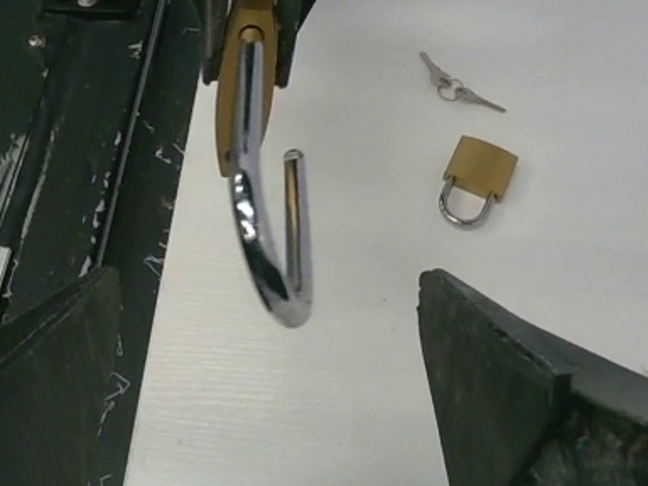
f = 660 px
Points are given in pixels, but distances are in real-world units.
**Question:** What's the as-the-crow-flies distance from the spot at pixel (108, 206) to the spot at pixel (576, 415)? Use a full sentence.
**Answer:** A string stretched from the spot at pixel (108, 206) to the spot at pixel (576, 415) would measure 0.366 m.

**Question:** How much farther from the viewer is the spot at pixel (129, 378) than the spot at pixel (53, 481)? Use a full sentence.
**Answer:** The depth of the spot at pixel (129, 378) minus the depth of the spot at pixel (53, 481) comes out to 0.263 m.

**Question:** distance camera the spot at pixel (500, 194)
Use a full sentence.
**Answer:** From where the picture was taken, the spot at pixel (500, 194) is about 0.398 m away.

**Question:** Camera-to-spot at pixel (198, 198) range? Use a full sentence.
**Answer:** The spot at pixel (198, 198) appears at a camera distance of 0.402 m.

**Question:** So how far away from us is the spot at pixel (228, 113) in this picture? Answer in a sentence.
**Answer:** The camera's distance to the spot at pixel (228, 113) comes out to 0.183 m.

